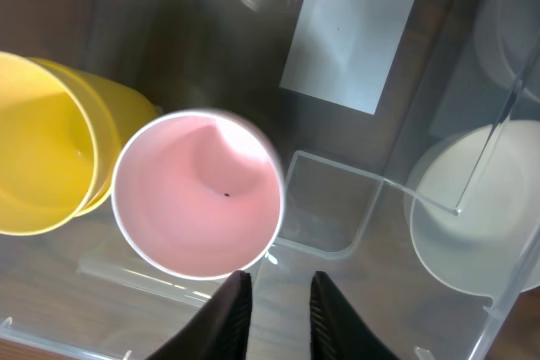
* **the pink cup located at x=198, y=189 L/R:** left
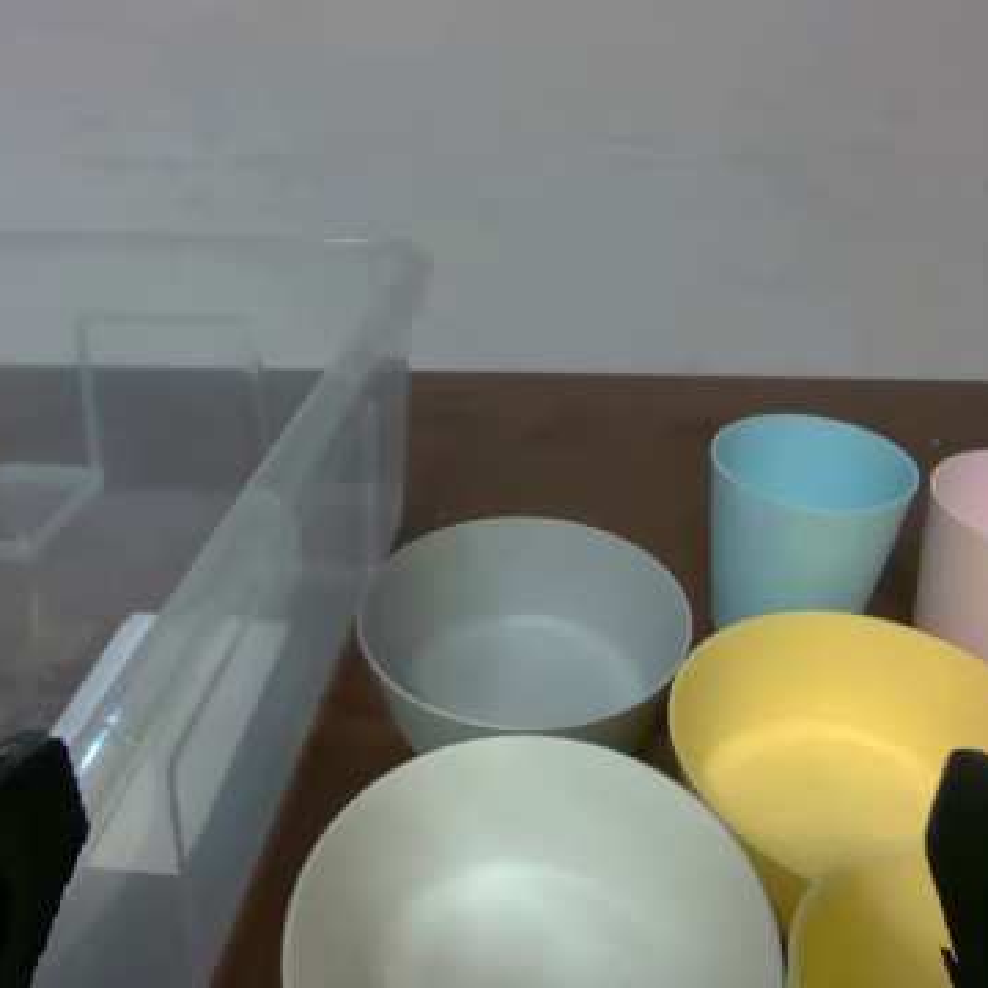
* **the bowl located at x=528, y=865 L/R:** right
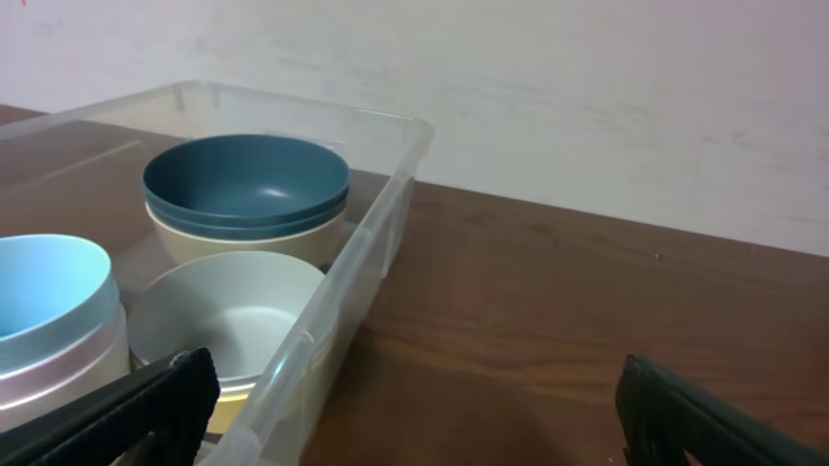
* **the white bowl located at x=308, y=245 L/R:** left
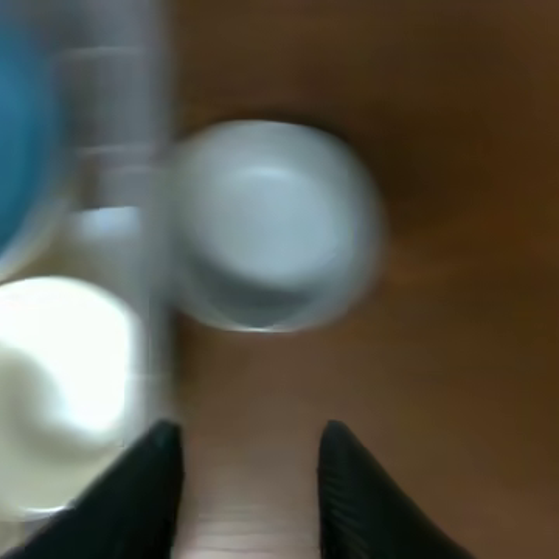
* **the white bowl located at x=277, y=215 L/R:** right
